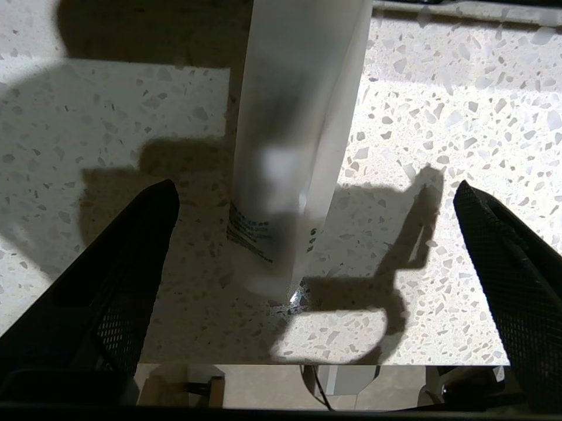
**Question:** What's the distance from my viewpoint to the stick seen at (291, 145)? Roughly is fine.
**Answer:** 9 cm.

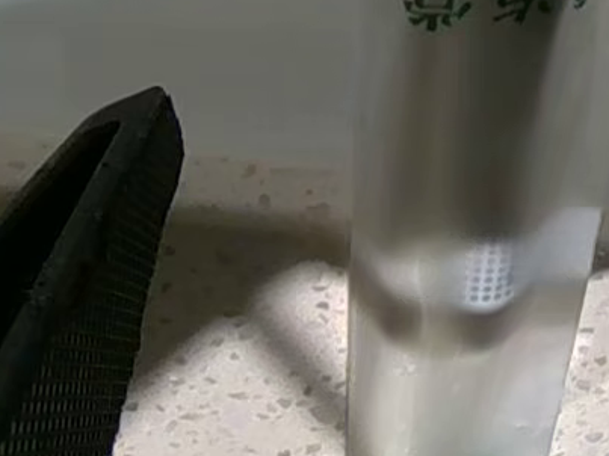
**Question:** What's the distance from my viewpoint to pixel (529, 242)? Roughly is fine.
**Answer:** 13 cm.

